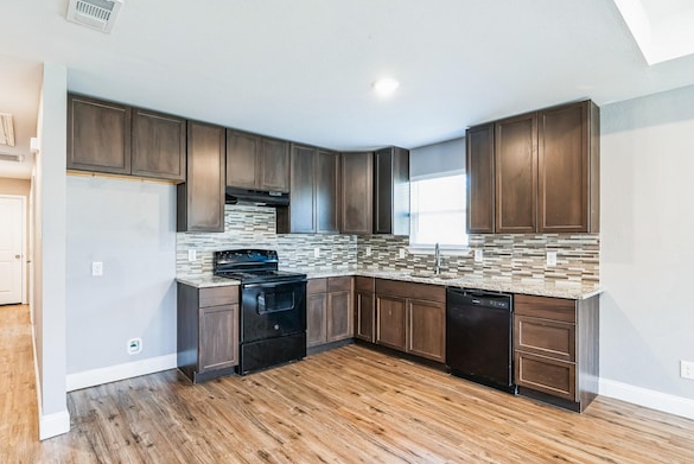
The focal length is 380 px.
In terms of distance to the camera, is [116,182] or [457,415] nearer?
[457,415]

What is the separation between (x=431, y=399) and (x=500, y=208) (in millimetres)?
1795

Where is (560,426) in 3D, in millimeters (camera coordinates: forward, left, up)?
(2602, -1466, -1340)

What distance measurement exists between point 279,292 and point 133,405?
1.51 meters

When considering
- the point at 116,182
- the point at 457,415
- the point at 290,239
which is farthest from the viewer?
the point at 290,239

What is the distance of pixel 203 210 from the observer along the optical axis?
3.56m

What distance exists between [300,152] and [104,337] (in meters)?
2.71

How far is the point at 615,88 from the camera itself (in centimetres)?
283

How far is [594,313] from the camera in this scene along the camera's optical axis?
3.11 metres

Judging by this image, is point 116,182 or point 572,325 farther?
point 116,182

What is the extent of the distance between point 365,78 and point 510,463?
8.50ft

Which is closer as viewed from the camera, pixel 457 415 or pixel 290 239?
pixel 457 415

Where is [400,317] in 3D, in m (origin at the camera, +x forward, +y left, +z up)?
(3.99, -0.56, -0.91)

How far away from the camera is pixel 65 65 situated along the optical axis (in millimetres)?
2436

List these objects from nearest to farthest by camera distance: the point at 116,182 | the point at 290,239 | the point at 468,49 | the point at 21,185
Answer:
1. the point at 468,49
2. the point at 116,182
3. the point at 290,239
4. the point at 21,185

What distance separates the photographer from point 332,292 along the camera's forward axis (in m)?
4.31

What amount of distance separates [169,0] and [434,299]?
308 cm

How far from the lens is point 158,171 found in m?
3.29

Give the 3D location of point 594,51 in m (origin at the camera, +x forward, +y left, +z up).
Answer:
(2.29, -1.47, 1.07)

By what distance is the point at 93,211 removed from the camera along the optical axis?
10.7 ft

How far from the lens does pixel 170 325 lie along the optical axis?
12.0 feet

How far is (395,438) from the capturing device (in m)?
2.43

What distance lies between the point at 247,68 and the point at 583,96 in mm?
2531
